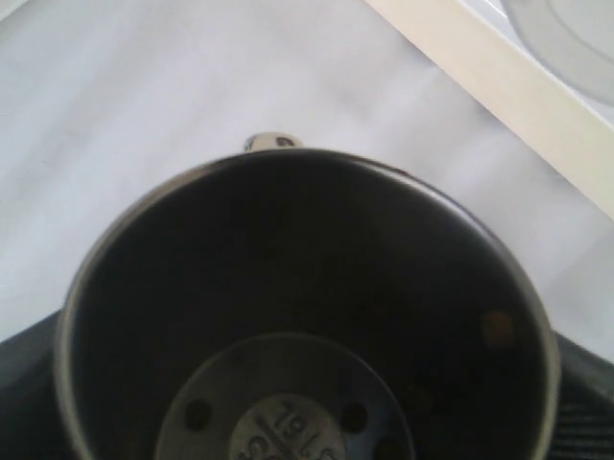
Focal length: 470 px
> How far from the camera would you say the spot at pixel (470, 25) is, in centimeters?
45.5 centimeters
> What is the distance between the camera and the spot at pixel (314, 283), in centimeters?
11.2 centimeters
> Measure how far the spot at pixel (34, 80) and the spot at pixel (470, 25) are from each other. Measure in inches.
21.5 inches
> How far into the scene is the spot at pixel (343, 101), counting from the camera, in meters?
0.587 meters
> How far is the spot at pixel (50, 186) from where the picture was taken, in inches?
23.9 inches
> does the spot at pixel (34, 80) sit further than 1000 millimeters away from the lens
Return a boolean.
False
